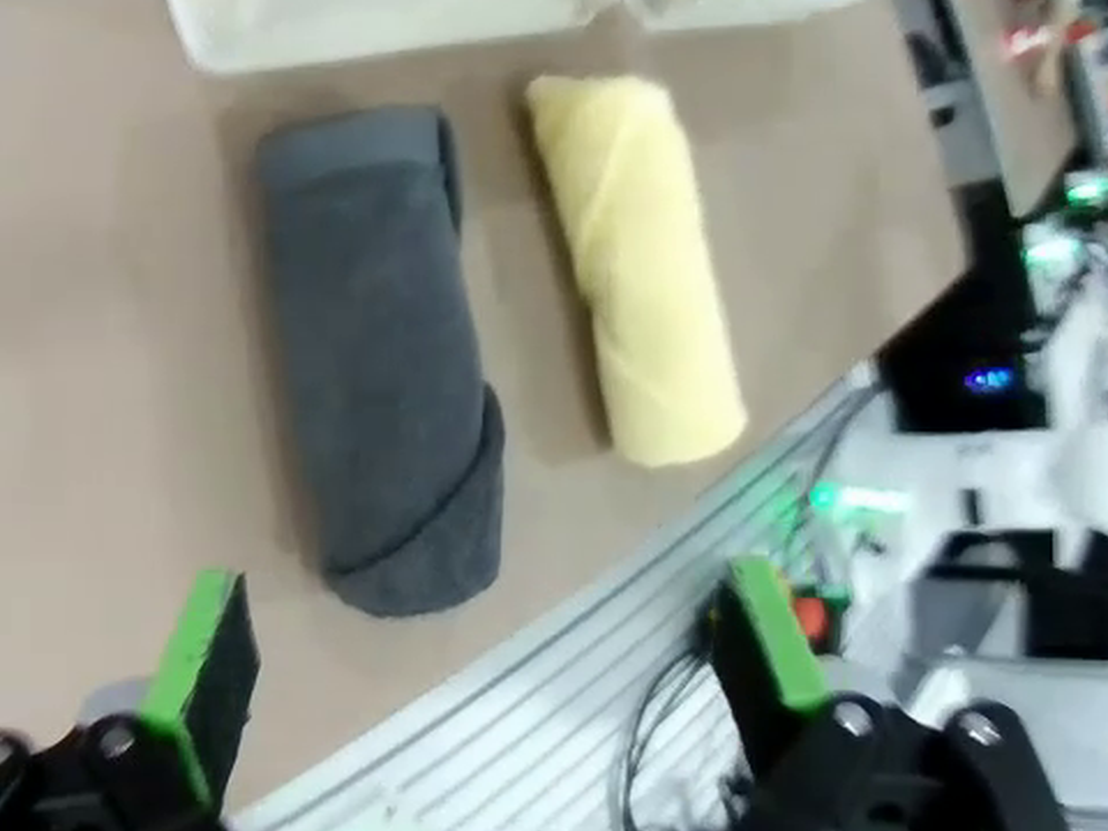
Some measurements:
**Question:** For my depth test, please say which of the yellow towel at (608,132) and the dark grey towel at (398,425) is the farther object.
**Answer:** The yellow towel

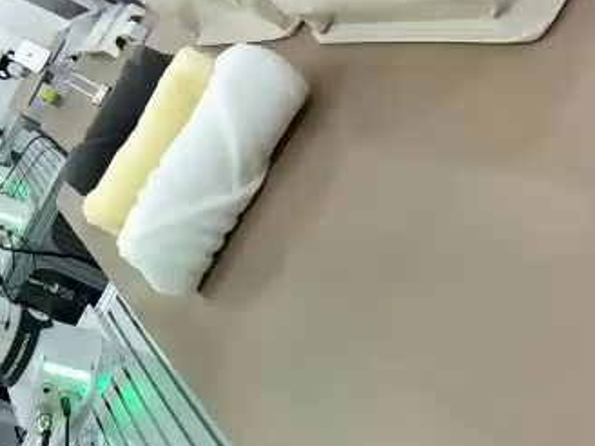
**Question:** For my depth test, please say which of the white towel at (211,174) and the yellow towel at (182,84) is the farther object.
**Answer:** The yellow towel

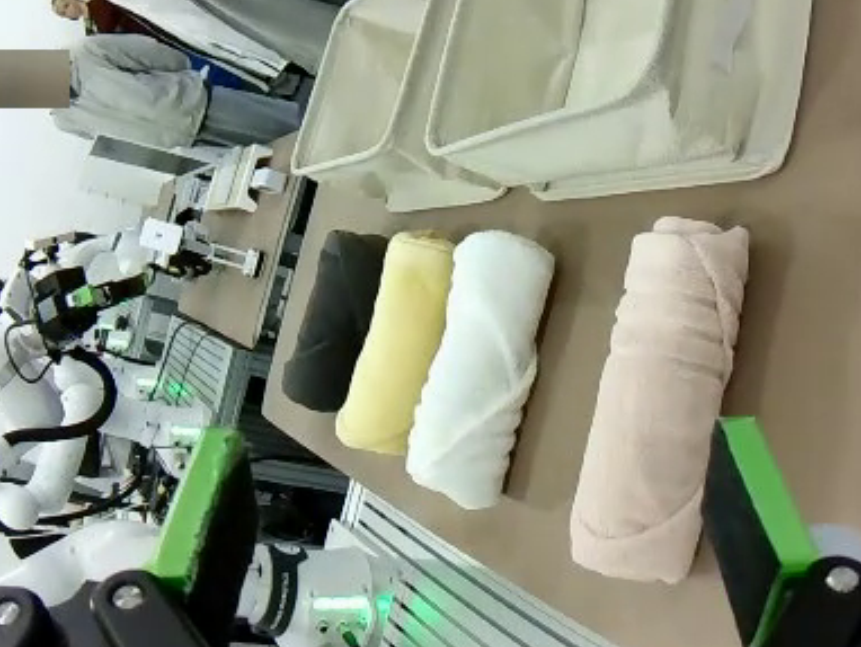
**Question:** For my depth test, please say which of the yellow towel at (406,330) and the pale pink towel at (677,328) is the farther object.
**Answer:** The yellow towel

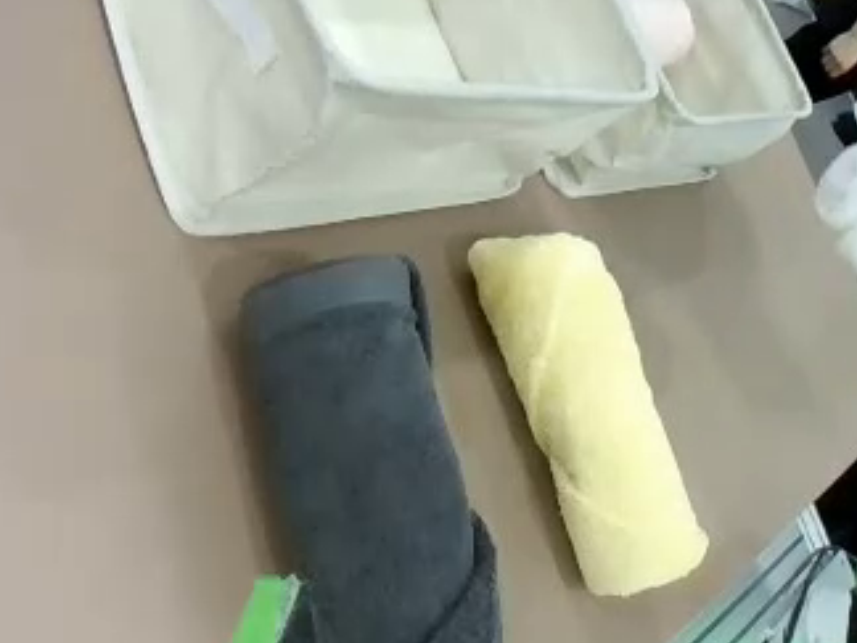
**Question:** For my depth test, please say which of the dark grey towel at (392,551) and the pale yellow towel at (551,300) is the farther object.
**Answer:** The pale yellow towel

